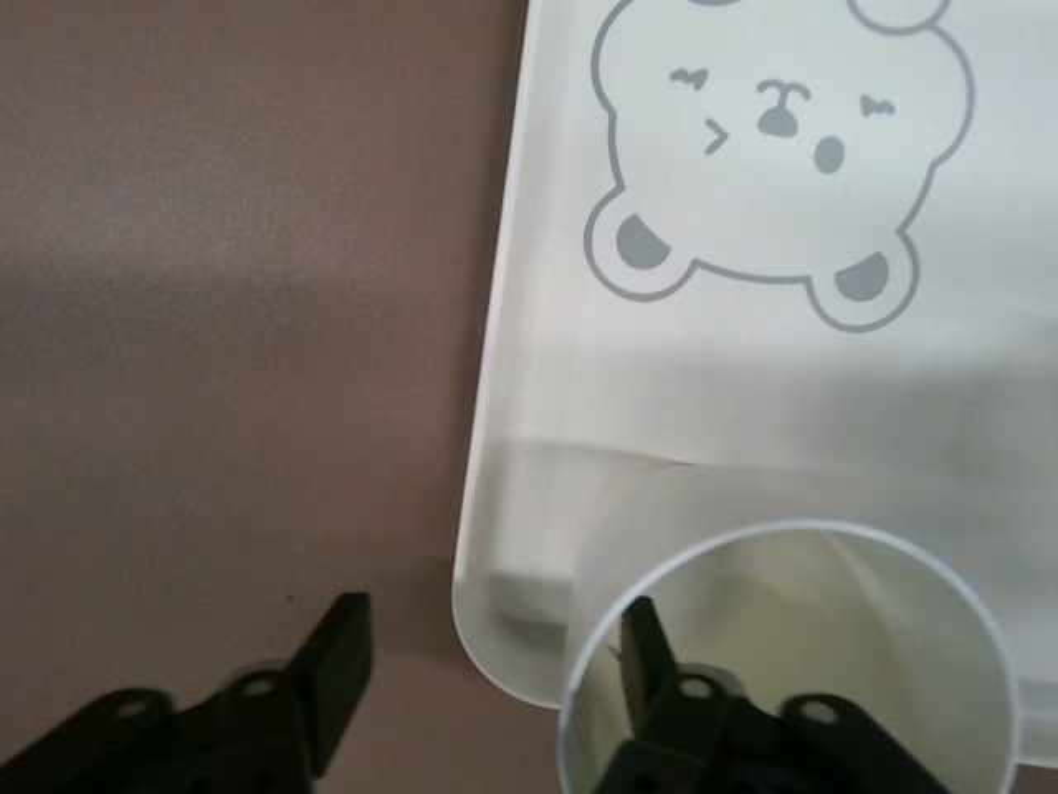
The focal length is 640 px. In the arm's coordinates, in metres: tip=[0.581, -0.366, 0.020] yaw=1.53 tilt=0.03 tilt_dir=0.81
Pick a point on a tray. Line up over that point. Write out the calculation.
Tray: pixel (777, 252)
Going straight down, the gripper lands at: (497, 612)
Offset right in the image ≈ 0.080 m
Offset up in the image ≈ 0.101 m
Image right, in the arm's axes = (cos(yaw), sin(yaw)) = (cos(1.53), sin(1.53)) = (0.041, 0.999)
Image up, in the arm's axes = (-sin(yaw), cos(yaw)) = (-0.999, 0.041)
Move = offset right × image right + offset up × image up = 0.080 × (0.041, 0.999) + 0.101 × (-0.999, 0.041) = (-0.098, 0.084) m
New position = tip + move = (0.581, -0.366) + (-0.098, 0.084) = (0.483, -0.282) m
Distance to move = √((-0.098)² + 0.084²) = 0.129 m
Lined up before moving (within 0.02 m)? 0.129 ≥ 0.02, so no
